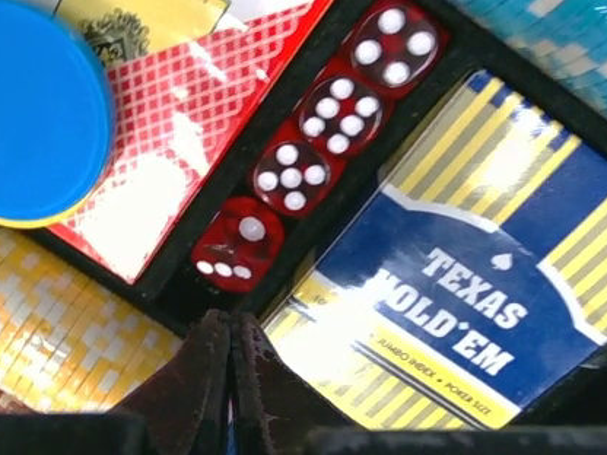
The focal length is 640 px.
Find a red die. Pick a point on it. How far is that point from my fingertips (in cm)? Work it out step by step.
Where the fingertips would meet: pixel (229, 331), depth ≈ 14.8 cm
Red die: pixel (237, 247), depth ≈ 15.5 cm
Ahead = object depth − fingertip depth = 15.5 − 14.8 = 0.7 cm
Right of the fingertips ≈ 0.2 cm
Down from the fingertips ≈ -1.9 cm
Distance = √(ahead² + right² + down²) = √(0.7² + 0.2² + (-1.9)²) = 2.0 cm
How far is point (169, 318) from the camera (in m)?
0.167
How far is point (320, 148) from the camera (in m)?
0.141
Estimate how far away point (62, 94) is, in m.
0.132
